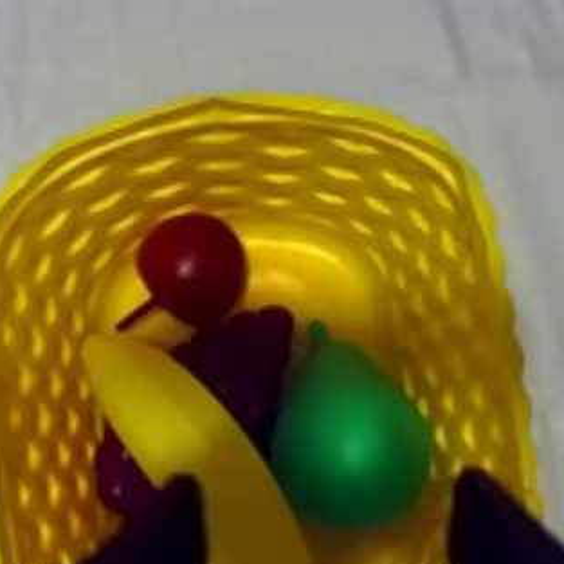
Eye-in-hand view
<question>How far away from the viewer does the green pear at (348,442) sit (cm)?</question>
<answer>25.9 cm</answer>
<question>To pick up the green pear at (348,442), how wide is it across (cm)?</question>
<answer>6.3 cm</answer>
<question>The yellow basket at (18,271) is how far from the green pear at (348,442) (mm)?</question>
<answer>137 mm</answer>
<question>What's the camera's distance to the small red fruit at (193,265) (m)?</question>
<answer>0.274 m</answer>
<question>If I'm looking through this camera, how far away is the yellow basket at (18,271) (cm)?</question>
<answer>22.9 cm</answer>
